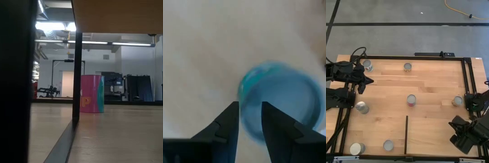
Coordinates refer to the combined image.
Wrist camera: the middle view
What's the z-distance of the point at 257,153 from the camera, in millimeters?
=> 163 millimeters
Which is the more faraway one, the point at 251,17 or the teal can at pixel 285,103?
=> the teal can at pixel 285,103
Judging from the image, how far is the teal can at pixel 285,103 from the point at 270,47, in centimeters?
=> 5 centimeters
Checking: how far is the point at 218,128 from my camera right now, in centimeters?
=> 6 centimeters
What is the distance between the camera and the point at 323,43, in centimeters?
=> 29 centimeters
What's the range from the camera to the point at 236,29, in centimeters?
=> 12 centimeters
